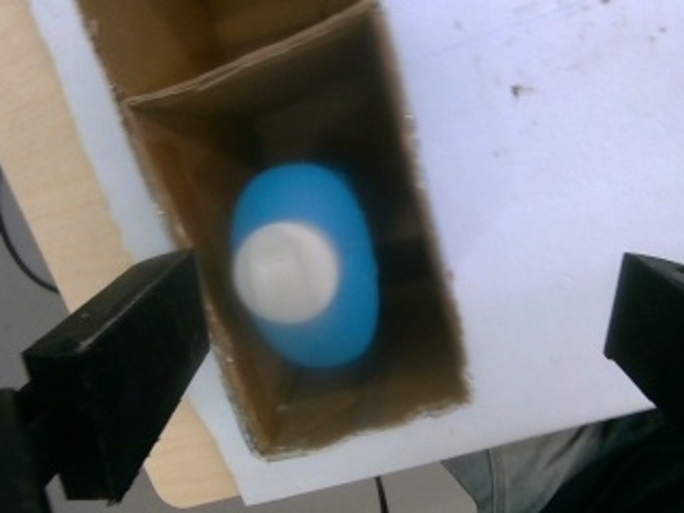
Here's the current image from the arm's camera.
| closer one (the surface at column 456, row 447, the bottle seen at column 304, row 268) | bottle seen at column 304, row 268 |
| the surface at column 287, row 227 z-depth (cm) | 14 |
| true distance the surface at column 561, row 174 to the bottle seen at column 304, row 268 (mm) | 244 |
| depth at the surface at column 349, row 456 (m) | 0.38 |
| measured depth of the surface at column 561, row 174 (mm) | 314 |
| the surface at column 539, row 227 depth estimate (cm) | 32 |
